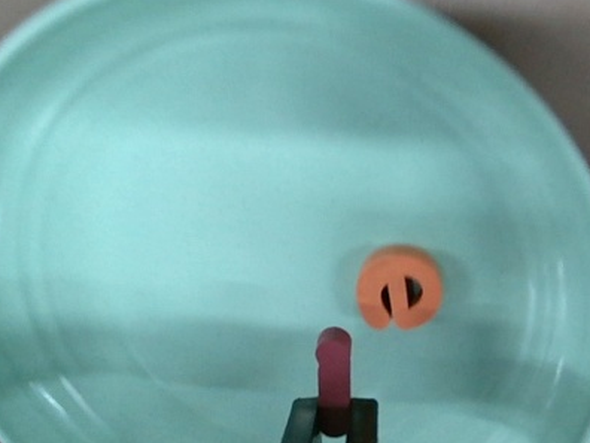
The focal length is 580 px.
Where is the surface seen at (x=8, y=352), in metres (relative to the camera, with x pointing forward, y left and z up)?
(0.193, 0.089, -0.041)

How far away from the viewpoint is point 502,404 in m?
0.174

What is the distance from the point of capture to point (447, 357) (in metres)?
0.177

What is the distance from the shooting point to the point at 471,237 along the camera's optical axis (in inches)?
6.35

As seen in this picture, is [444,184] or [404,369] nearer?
[444,184]

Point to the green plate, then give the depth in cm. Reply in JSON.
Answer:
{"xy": [67, 148], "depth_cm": 17.3}

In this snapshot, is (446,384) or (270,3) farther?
(446,384)

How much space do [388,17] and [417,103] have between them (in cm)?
2.7

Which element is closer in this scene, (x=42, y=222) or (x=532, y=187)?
(x=532, y=187)

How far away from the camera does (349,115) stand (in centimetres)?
15.5

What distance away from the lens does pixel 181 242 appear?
0.593 ft

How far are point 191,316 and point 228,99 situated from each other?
72mm

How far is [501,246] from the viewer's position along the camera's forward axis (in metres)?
0.159

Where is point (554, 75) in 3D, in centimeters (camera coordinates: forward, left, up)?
(14.6, -6.9, 3.9)

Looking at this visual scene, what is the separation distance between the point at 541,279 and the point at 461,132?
48 millimetres

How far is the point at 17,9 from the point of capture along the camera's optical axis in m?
0.170

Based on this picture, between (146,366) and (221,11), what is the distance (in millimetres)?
118

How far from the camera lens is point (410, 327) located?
0.555 ft
